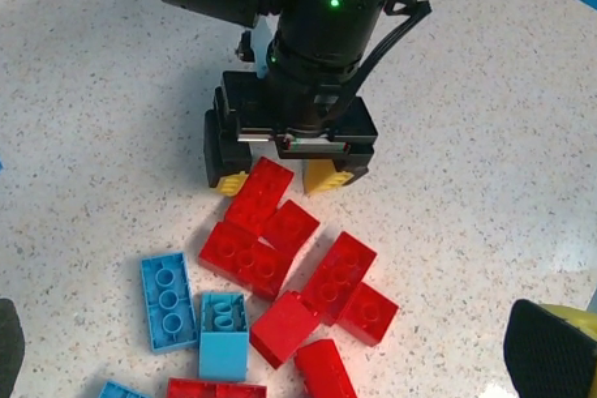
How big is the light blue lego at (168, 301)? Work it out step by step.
Real size ~ 6.6 cm
Edges: (163, 256), (175, 349)
Size in the image = sqrt((175 - 163)**2 + (349 - 256)**2) = 94 px
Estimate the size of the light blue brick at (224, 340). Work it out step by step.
Real size ~ 5.9 cm
Edges: (224, 294), (224, 380)
Size in the image = 380 - 294 = 86 px
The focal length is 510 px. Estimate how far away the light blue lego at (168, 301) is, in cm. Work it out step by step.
Depth = focal length * real size / size in the image = 510 * 6.6 / 94 = 35.8 cm
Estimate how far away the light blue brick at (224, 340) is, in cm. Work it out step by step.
Depth = focal length * real size / size in the image = 510 * 5.9 / 86 = 35.0 cm
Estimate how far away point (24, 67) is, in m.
0.46
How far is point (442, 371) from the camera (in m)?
0.37
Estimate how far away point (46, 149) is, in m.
0.42
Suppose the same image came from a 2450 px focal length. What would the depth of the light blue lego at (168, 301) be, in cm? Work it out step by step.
Depth = focal length * real size / size in the image = 2450 * 6.6 / 94 = 172.0 cm
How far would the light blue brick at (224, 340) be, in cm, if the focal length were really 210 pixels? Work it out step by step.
Depth = focal length * real size / size in the image = 210 * 5.9 / 86 = 14.4 cm
